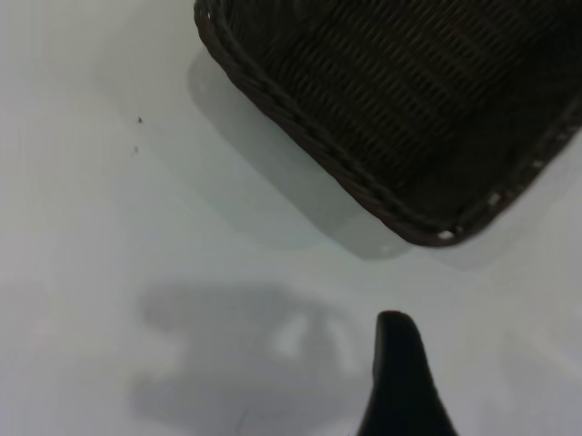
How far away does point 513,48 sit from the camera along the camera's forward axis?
0.399 meters

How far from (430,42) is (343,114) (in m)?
0.082

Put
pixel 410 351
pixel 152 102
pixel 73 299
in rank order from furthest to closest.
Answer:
pixel 152 102, pixel 73 299, pixel 410 351

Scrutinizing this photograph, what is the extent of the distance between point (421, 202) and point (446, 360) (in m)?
0.251

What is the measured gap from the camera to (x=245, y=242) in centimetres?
37.1

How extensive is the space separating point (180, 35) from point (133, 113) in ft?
0.218

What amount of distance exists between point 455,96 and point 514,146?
9.0 centimetres

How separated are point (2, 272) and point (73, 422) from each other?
10.4cm

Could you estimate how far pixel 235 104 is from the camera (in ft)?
1.278

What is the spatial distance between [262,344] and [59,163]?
179 millimetres

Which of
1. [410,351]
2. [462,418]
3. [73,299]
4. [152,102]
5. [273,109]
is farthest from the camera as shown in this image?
[152,102]

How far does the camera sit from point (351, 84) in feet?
1.270

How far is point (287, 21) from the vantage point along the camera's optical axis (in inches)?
14.67

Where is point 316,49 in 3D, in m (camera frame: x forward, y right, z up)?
(0.390, 0.014, 0.123)

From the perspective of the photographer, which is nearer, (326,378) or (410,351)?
(410,351)

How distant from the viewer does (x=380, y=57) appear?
15.39 inches

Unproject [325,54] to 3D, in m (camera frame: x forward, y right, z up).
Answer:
(0.390, 0.020, 0.119)

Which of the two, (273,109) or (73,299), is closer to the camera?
(273,109)

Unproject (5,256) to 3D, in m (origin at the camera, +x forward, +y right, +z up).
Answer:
(0.357, -0.185, -0.020)

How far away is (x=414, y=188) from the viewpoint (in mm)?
377

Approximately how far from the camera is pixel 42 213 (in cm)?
36.4

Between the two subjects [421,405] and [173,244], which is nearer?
[421,405]

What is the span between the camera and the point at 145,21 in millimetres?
396
